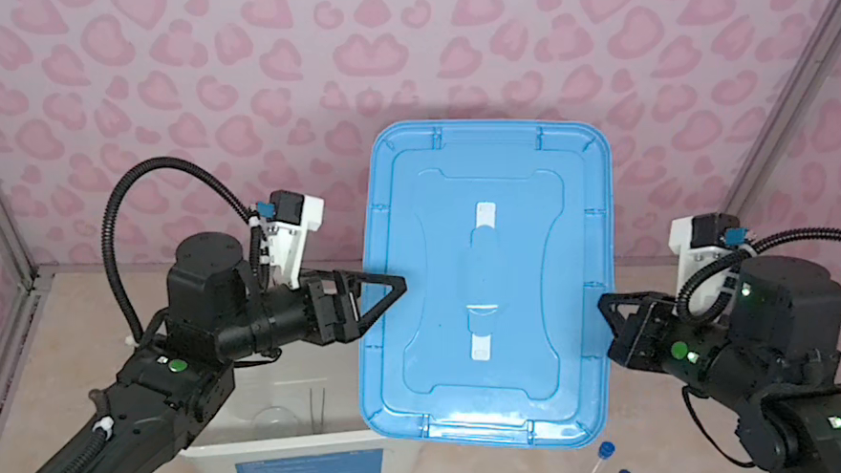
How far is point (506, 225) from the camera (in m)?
0.74
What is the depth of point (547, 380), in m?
0.72
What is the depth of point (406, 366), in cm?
73.4
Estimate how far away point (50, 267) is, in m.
1.26
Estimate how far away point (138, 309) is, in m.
0.63
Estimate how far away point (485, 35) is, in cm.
96.3
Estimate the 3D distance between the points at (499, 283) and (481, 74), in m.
0.41
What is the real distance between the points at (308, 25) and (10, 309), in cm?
70.3
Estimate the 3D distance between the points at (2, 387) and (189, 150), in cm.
46.8
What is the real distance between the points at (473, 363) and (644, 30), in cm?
56.5
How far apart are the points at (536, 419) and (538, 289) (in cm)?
13.3
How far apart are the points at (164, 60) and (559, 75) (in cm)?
55.2
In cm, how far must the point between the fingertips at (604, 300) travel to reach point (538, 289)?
6.6
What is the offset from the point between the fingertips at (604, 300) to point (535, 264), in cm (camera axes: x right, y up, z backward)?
-6.5, 3.8, -1.5
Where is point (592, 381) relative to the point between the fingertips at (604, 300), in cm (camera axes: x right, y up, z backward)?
-1.2, -8.2, -0.1
